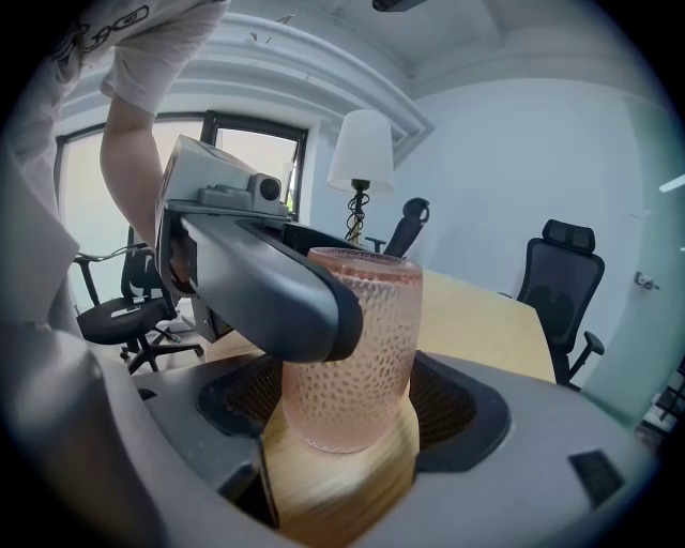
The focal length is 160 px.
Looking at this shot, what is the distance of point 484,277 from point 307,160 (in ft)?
6.005

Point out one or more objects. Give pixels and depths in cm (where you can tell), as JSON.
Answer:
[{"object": "cup", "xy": [356, 355]}, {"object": "lamp", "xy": [359, 151], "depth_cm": 28.0}]

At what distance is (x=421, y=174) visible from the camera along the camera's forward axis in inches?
55.70

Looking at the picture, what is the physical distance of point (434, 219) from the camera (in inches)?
54.69

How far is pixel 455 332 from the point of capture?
0.649 feet

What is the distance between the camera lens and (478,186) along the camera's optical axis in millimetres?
1011

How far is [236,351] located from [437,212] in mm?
1698

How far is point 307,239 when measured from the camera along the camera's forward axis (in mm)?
139

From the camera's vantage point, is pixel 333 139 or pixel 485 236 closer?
pixel 485 236

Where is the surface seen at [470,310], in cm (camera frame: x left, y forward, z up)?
(-24.5, 26.2, -7.1)

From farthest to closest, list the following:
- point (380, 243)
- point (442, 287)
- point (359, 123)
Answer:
point (380, 243) → point (442, 287) → point (359, 123)

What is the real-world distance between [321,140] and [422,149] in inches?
40.63

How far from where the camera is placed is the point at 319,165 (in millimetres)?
1215

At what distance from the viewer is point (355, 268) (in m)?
0.065

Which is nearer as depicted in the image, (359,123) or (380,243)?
(359,123)

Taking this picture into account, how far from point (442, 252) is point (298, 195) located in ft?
4.824

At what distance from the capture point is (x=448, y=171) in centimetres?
118.5

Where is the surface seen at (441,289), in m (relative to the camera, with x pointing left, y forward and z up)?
(-0.239, 0.360, -0.038)
